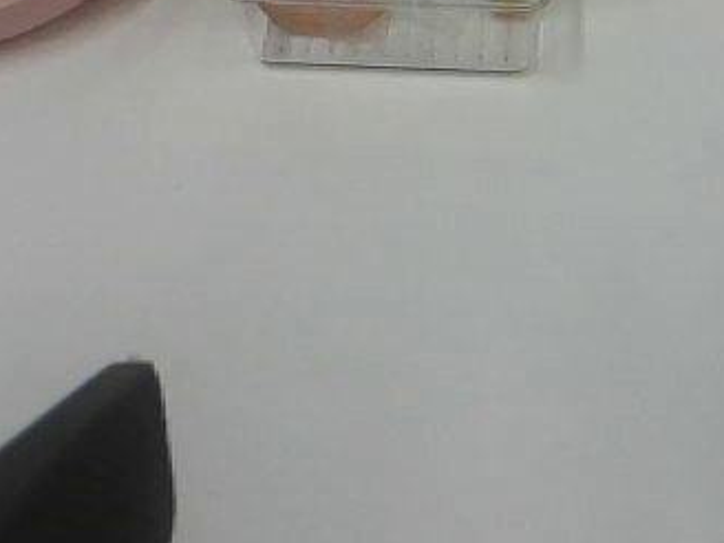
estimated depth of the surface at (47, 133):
0.468 m
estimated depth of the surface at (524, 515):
0.360 m
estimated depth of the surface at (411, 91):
0.463 m
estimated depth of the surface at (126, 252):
0.431 m
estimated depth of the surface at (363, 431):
0.382 m
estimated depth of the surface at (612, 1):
0.482 m
